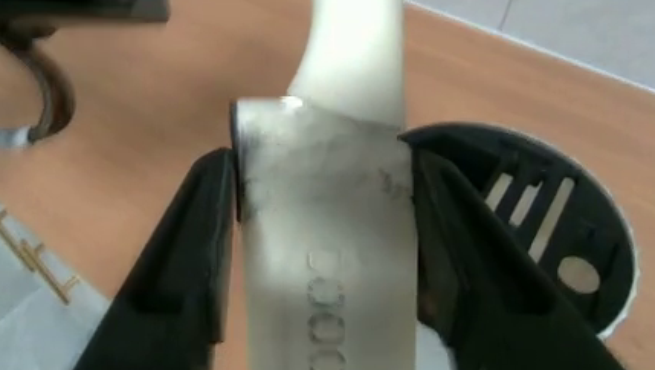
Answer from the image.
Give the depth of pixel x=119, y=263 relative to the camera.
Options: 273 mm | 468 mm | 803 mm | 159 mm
468 mm
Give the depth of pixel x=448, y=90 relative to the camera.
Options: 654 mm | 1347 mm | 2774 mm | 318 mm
654 mm
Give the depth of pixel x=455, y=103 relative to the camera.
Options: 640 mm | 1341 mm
640 mm
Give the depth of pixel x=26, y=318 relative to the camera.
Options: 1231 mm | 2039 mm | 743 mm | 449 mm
1231 mm
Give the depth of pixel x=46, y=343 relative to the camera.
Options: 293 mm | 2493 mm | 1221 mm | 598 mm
1221 mm
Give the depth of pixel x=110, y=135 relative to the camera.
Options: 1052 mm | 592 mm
592 mm
